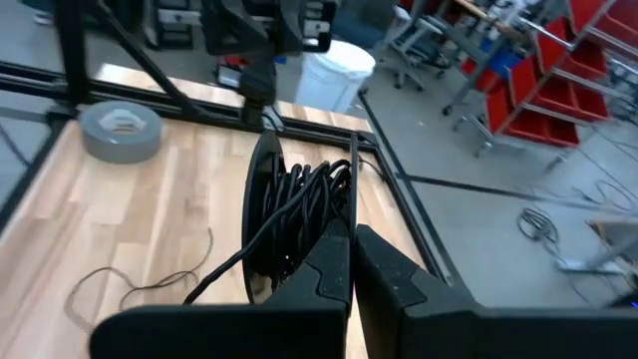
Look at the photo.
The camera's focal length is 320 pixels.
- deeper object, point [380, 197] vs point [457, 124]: point [457, 124]
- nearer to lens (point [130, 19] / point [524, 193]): point [130, 19]
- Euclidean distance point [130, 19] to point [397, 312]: 277 cm
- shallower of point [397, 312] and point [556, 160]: point [397, 312]
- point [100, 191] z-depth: 54 cm
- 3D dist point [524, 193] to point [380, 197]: 269 cm
